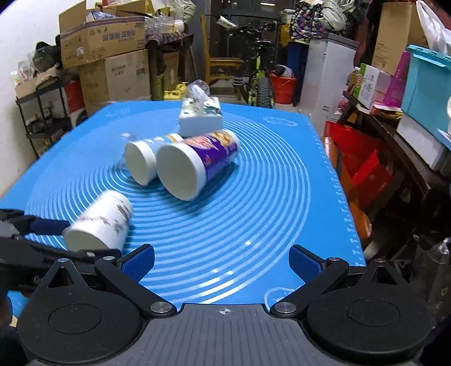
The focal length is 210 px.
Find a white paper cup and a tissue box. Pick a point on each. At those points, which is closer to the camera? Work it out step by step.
White paper cup: at (140, 153), depth ≈ 27.6 cm
Tissue box: at (194, 122), depth ≈ 40.6 cm
Compare the depths: 27.6 < 40.6
Closer to the camera: white paper cup
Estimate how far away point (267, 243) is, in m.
0.25
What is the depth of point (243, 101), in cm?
197.8
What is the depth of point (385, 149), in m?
0.72
